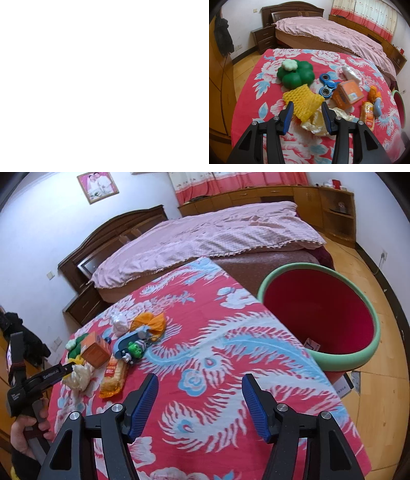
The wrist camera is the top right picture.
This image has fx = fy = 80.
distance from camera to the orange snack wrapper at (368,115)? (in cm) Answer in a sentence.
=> From where the picture was taken, the orange snack wrapper at (368,115) is about 12.0 centimeters away.
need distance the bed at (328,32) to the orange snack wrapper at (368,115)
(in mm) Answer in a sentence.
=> The bed at (328,32) and the orange snack wrapper at (368,115) sit about 874 millimeters from each other.
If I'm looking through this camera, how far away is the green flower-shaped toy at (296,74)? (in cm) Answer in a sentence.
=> The camera sees the green flower-shaped toy at (296,74) at a depth of 16.8 centimeters.
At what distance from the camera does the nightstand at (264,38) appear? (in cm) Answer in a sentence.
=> Looking through the camera, the nightstand at (264,38) is about 105.3 centimeters away.
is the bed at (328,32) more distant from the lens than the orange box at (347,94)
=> Yes
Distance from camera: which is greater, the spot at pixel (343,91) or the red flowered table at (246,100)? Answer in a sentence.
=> Checking the spot at pixel (343,91) against the red flowered table at (246,100), the farther from the camera turns out to be the red flowered table at (246,100).
